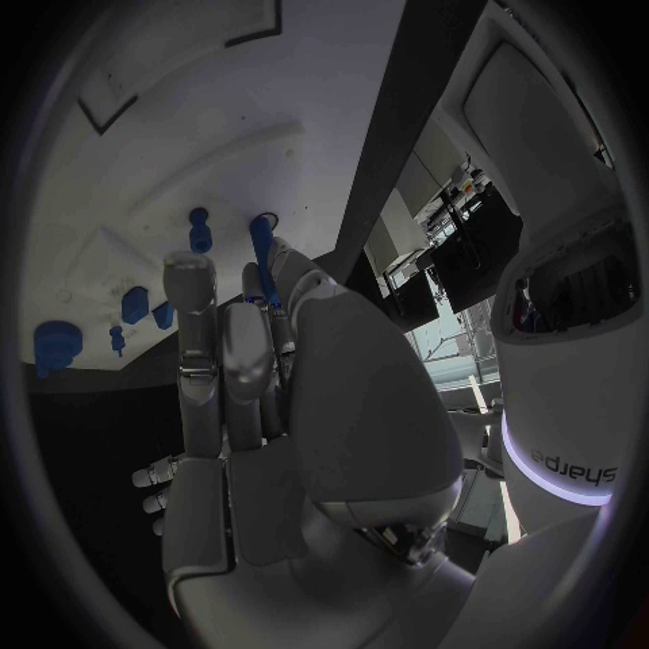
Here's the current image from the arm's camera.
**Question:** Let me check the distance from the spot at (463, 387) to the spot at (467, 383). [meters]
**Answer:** Approx. 0.104 meters

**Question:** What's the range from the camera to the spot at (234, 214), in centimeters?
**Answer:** Approx. 10.8 centimeters

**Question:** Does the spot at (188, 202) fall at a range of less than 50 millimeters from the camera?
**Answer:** No

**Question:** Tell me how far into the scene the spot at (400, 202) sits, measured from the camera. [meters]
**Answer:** Approx. 1.336 meters

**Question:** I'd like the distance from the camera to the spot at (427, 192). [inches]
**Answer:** Approx. 30.1 inches

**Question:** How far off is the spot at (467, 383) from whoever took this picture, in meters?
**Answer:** Approx. 2.820 meters

